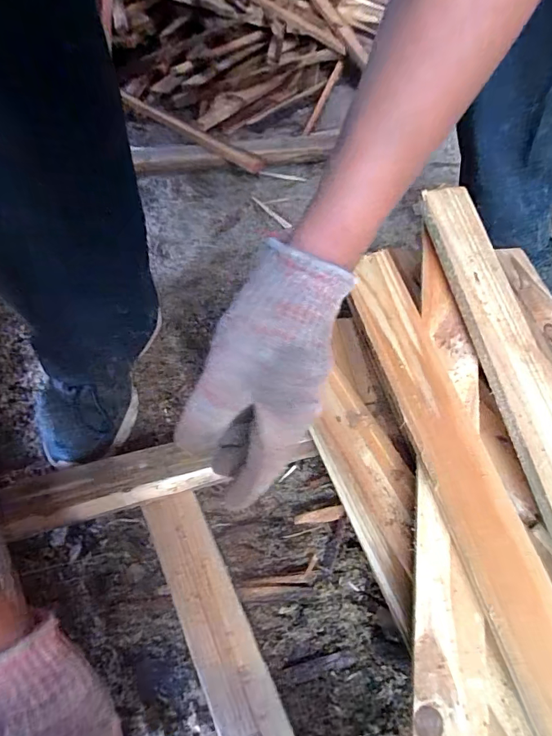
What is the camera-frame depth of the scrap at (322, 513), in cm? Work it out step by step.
Opposite edges: (294, 521), (344, 511)
Physical size parallel to the image plane ≈ 5.4 cm
Size in pixels = √((344 − 294)² + (521 − 511)²) = 51 px
Focal length ≈ 420 px
Depth = focal length × physical size ÷ size in pixels = 420 × 5.4 ÷ 51 = 44.5 cm
